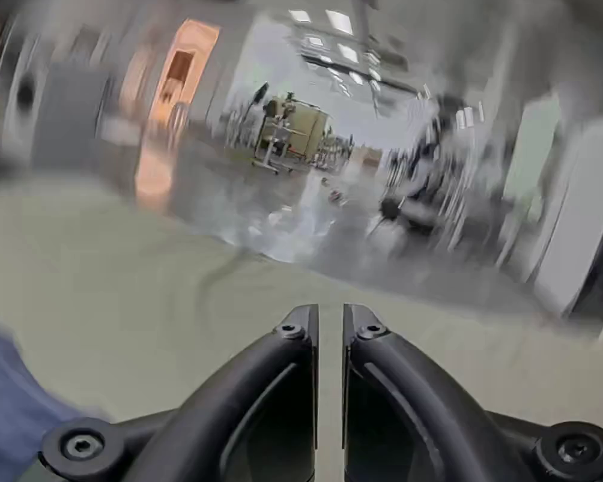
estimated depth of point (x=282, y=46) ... 5994 millimetres
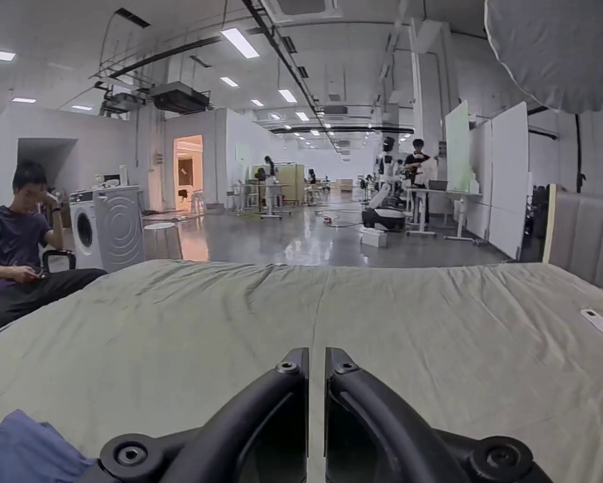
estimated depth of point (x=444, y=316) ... 589 millimetres
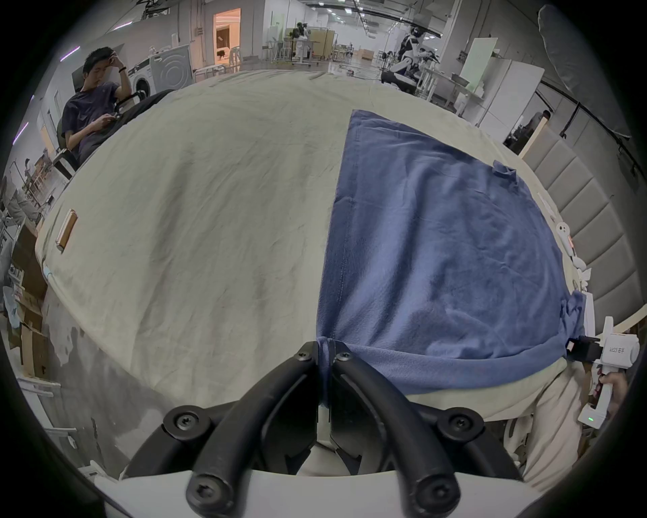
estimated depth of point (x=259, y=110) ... 295 millimetres
